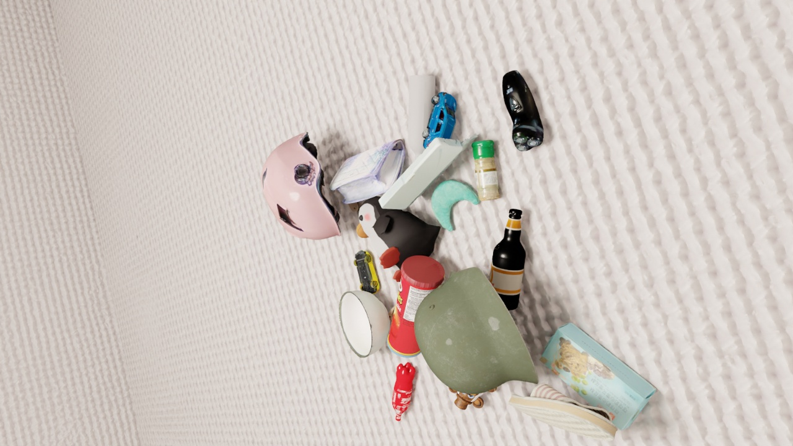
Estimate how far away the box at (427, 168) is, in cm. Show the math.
Opposite edges: (381, 207), (475, 135)
True span parallel to the image plane ≈ 22.8 cm
Span in pixels = √((475 − 381)² + (207 − 135)²) = 118 px
Focal length ≈ 570 px
Depth = focal length × true span / span in pixels = 570 × 22.8 / 118 = 110.1 cm
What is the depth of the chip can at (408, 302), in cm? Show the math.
Opposite edges: (426, 256), (395, 353)
True span parallel to the image plane ≈ 20.9 cm
Span in pixels = √((426 − 395)² + (353 − 256)²) = 102 px
Depth = focal length × true span / span in pixels = 570 × 20.9 / 102 = 116.8 cm
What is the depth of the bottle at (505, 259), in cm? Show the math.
Opposite edges: (520, 209), (507, 309)
True span parallel to the image plane ≈ 18.2 cm
Span in pixels = √((520 − 507)² + (309 − 209)²) = 101 px
Depth = focal length × true span / span in pixels = 570 × 18.2 / 101 = 102.7 cm
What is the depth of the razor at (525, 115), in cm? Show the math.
Opposite edges: (514, 70), (531, 149)
True span parallel to the image plane ≈ 13.9 cm
Span in pixels = √((531 − 514)² + (149 − 70)²) = 81 px
Depth = focal length × true span / span in pixels = 570 × 13.9 / 81 = 97.8 cm
